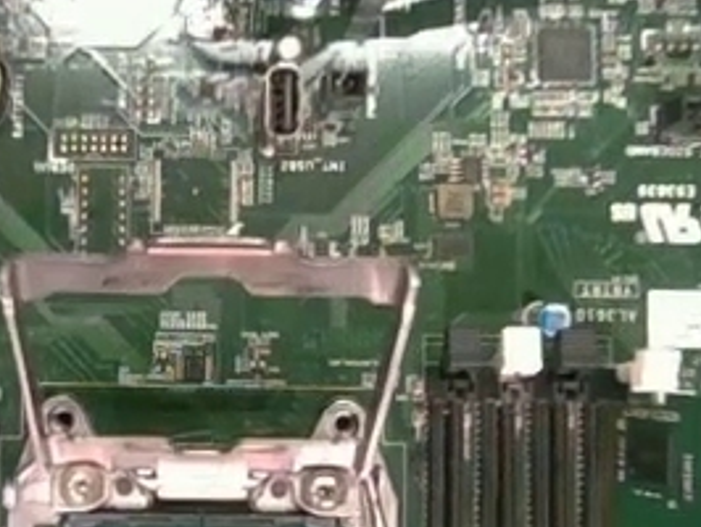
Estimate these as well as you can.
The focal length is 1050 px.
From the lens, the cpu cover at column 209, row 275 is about 203 mm away.
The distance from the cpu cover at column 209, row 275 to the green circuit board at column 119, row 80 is 44 mm.
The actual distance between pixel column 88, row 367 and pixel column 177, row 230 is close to 32 mm.
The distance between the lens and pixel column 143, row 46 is 209 mm.
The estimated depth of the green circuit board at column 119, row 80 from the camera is 207 mm.
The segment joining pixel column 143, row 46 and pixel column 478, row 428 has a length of 100 mm.
